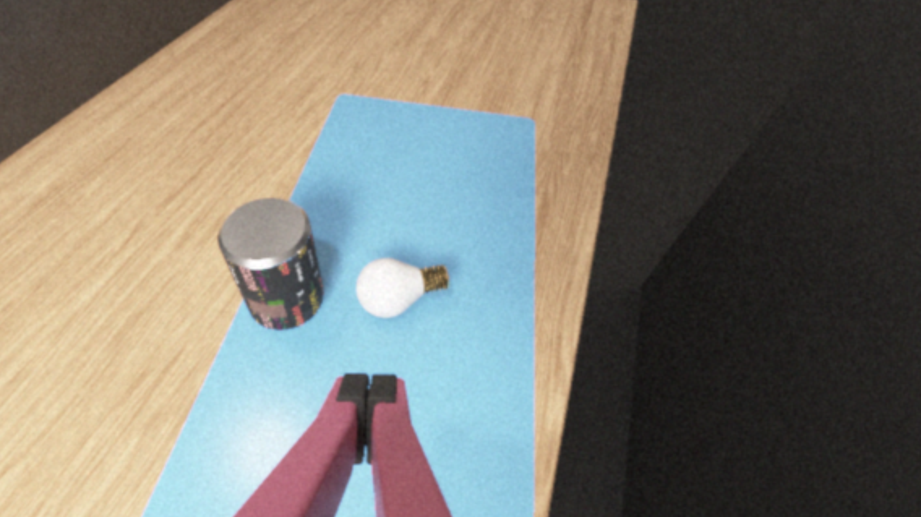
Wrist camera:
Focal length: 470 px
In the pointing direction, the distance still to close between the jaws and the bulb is 26.3 cm.
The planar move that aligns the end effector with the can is 9.1 cm to the left and 0.8 cm up.
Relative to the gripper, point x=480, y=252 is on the right.
